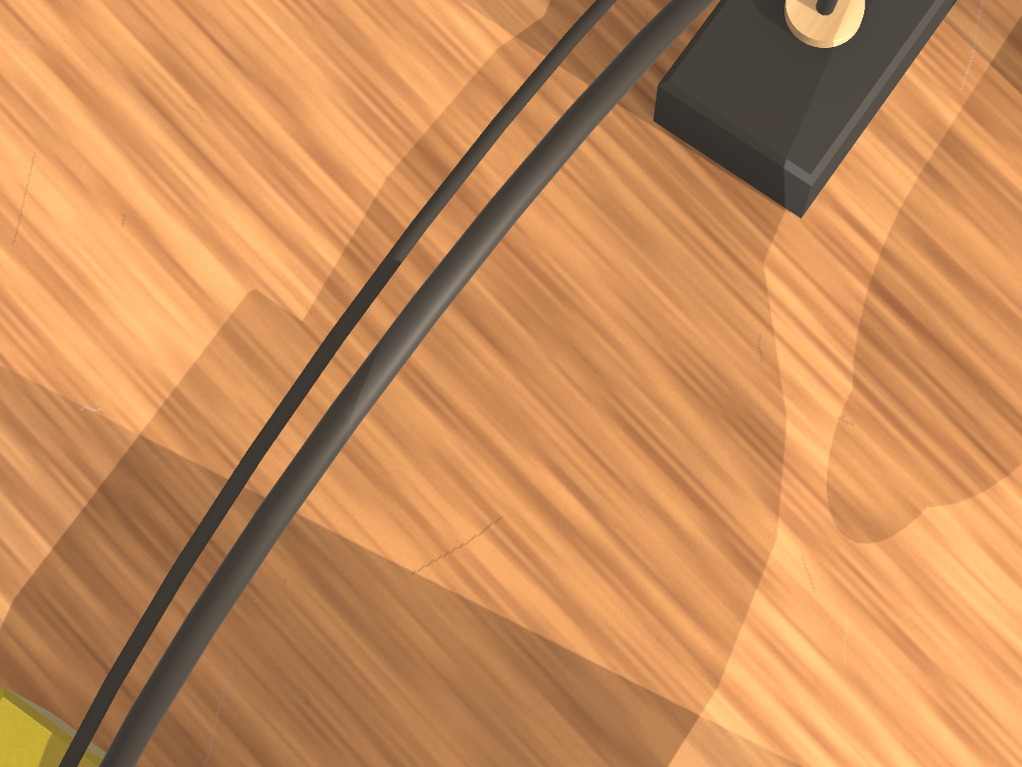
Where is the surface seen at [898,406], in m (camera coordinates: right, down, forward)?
(0.111, 0.007, 0.689)

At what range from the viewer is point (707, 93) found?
677 mm

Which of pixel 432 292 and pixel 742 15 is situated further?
pixel 742 15

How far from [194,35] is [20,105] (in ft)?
0.181

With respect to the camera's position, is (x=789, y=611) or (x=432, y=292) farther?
(x=789, y=611)

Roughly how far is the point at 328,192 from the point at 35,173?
87 mm

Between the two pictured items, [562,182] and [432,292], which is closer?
[432,292]

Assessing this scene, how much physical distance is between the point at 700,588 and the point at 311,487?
31.5cm

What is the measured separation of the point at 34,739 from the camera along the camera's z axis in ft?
1.983

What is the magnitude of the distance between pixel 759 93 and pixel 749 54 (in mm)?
12

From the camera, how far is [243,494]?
686mm

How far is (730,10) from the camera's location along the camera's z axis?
0.683 metres

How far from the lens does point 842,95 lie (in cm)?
67.7

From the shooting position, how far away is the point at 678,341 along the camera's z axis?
69.5cm

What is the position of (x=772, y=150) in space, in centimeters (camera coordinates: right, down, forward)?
(7.3, -6.5, 67.3)

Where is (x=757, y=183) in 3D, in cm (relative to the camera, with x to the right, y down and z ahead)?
(7.1, -5.8, 69.8)

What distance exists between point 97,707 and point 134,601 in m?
0.232

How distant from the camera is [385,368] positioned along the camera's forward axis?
1.228 feet

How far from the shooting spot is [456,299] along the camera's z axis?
0.698 meters

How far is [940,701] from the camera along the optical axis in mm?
669

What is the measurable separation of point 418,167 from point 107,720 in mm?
182
